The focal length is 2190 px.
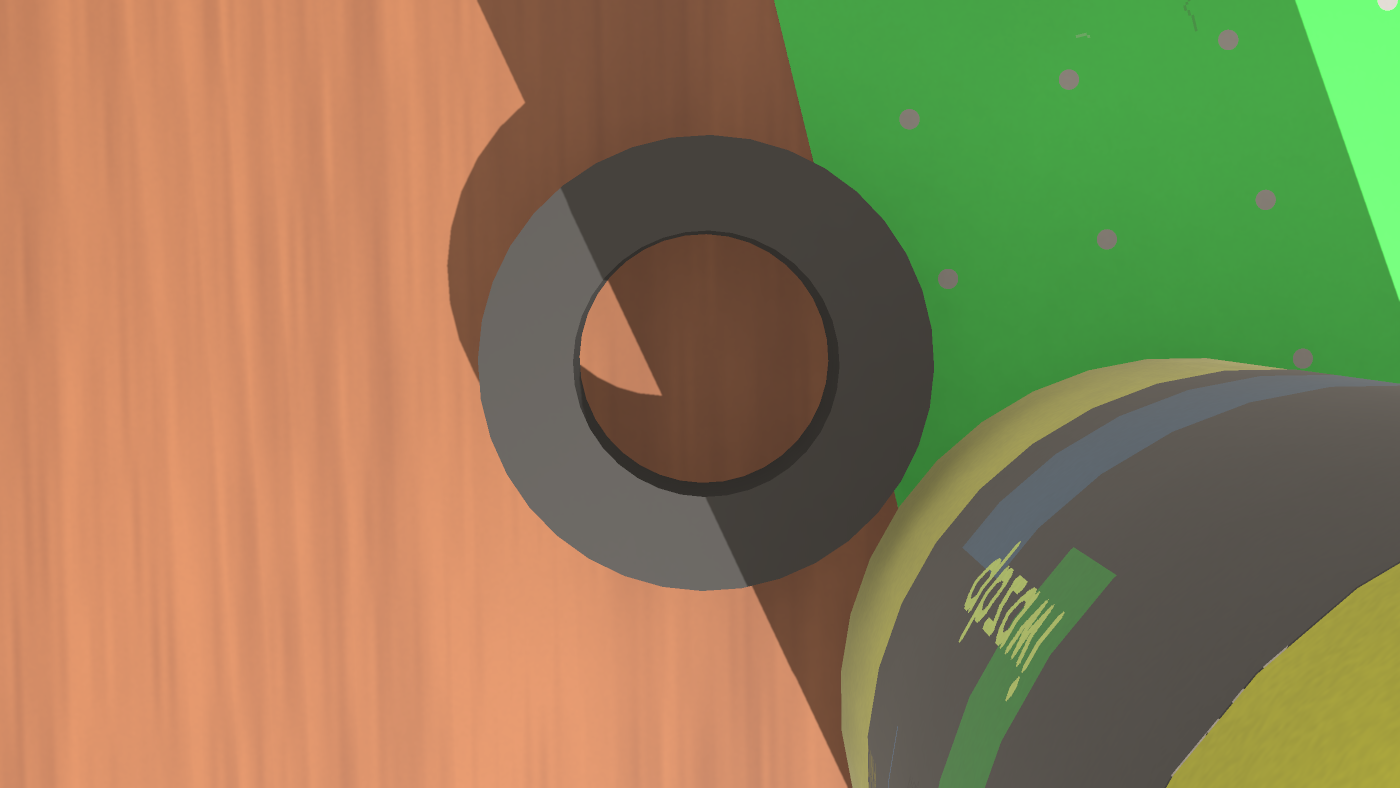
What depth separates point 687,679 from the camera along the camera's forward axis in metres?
0.284

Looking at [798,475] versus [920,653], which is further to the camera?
[798,475]

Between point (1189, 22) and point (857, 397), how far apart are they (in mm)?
67

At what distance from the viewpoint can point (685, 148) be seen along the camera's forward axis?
0.261 metres

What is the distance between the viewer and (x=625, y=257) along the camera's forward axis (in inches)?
10.31

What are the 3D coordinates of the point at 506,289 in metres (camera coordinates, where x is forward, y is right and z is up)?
(0.262, -0.023, 0.013)

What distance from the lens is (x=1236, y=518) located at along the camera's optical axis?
0.522 ft

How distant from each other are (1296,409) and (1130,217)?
0.094 metres

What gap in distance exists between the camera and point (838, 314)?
26.3cm

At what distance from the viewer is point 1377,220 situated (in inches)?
11.10

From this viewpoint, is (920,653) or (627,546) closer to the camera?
(920,653)

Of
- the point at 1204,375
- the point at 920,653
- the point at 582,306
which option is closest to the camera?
the point at 920,653

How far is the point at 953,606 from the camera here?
0.215 metres

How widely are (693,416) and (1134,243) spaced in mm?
61

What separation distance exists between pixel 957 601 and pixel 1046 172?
85 mm

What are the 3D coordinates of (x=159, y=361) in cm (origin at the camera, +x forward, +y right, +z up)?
(28.1, -6.9, 0.4)

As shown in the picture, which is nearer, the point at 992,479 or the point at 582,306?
the point at 992,479

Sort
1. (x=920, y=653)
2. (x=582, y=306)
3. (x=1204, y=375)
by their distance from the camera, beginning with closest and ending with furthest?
(x=920, y=653), (x=1204, y=375), (x=582, y=306)

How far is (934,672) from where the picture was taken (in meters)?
0.208

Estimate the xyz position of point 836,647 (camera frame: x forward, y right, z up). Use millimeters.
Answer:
(284, 18, -33)

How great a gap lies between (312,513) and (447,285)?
0.112 ft

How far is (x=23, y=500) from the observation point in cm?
28.2
